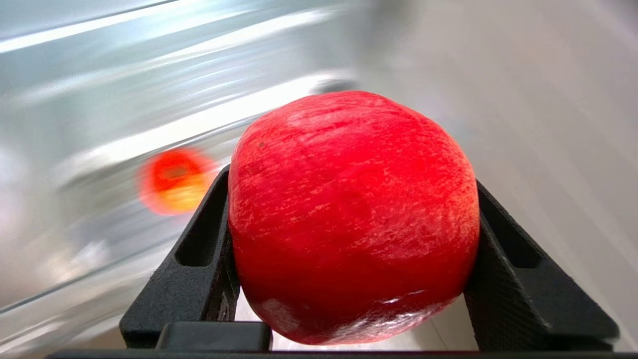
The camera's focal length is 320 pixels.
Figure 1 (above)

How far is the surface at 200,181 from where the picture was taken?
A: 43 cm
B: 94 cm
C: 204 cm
A
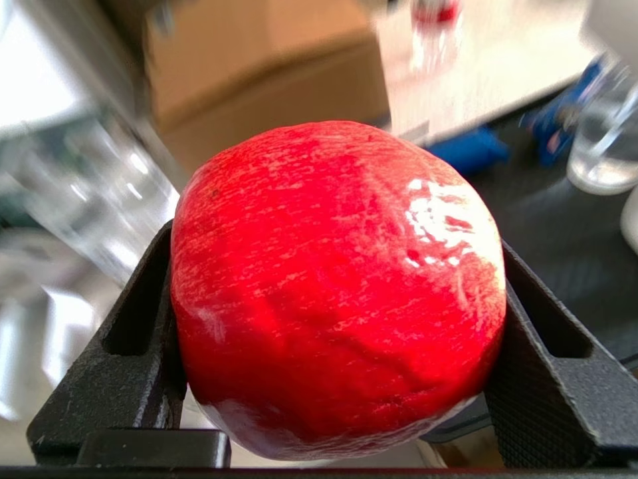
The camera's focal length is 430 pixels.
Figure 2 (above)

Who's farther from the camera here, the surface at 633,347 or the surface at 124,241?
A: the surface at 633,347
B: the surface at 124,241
B
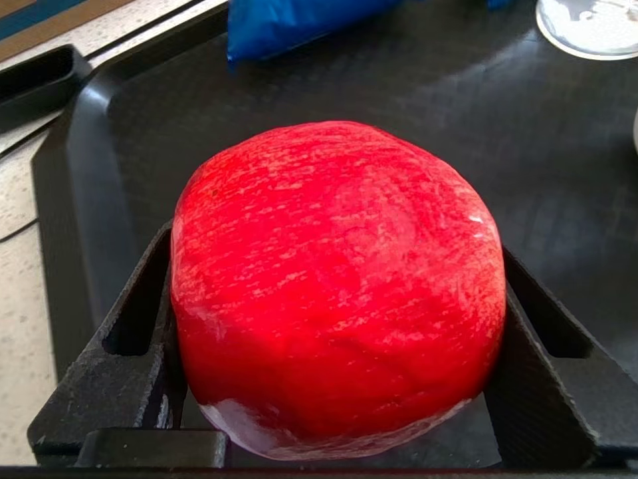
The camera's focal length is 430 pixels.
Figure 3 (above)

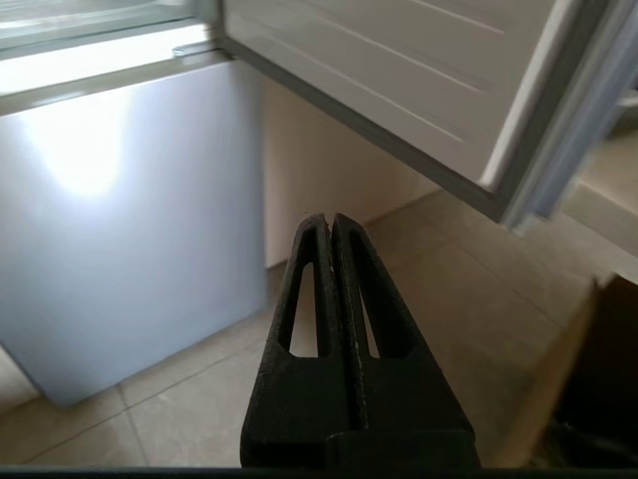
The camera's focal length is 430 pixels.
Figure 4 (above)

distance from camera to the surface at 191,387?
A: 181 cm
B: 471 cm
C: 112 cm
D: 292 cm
C
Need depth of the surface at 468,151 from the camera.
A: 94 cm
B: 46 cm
B
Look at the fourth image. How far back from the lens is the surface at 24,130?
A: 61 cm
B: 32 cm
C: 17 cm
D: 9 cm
A
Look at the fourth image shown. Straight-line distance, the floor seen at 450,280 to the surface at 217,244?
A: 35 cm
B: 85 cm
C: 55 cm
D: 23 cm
B
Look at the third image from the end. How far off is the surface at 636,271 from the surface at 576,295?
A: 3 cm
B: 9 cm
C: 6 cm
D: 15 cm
C
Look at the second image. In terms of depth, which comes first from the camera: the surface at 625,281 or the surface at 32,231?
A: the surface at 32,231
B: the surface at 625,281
B
